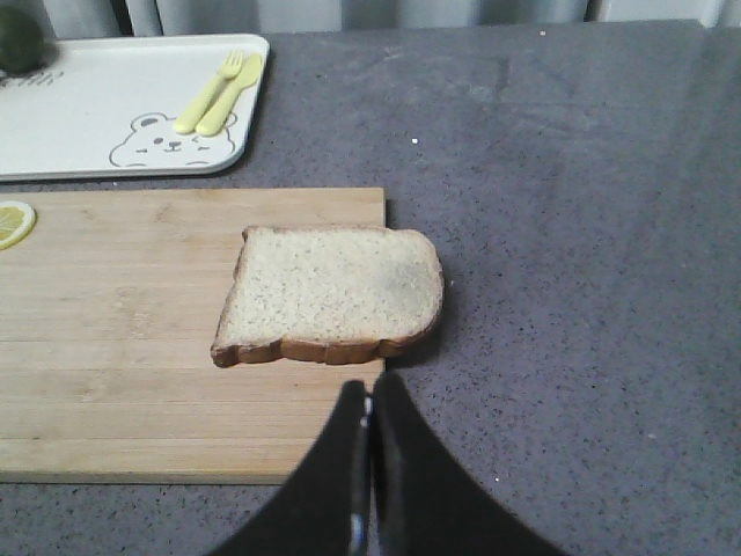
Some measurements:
TCP lateral offset to the cutting board near <114, 394> = Left by 15.2cm.
remaining stroke from fingertips to the cutting board near <114, 394> = 18.8cm.
end effector to the bread axial = 23.4cm.
lateral correction for the bread = Left.
